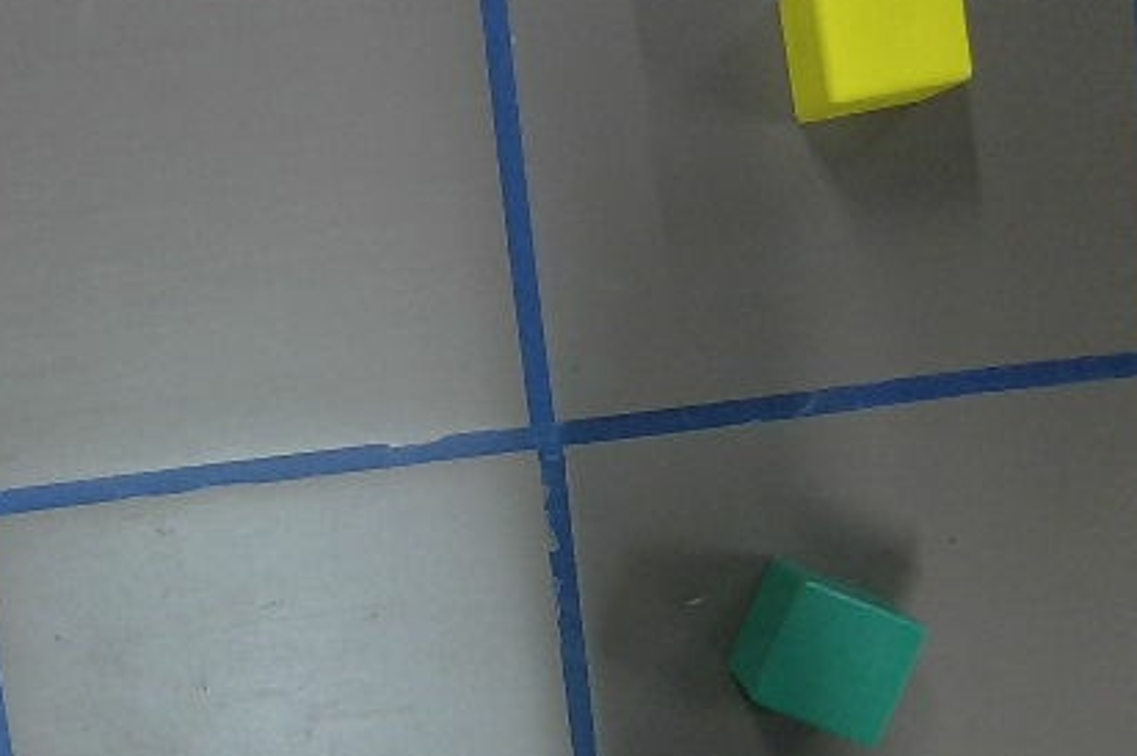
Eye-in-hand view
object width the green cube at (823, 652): 0.061 m
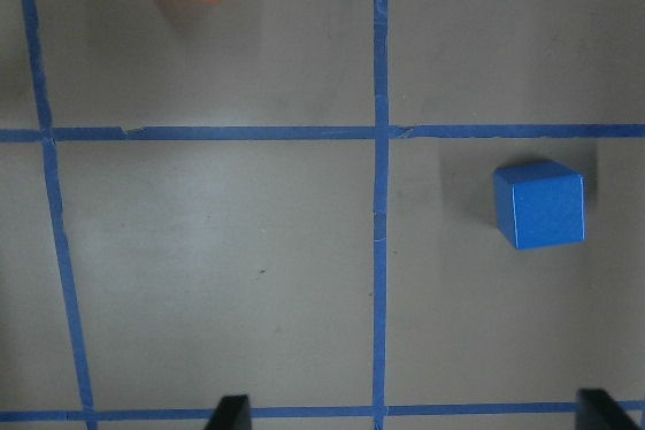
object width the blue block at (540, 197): 0.061 m
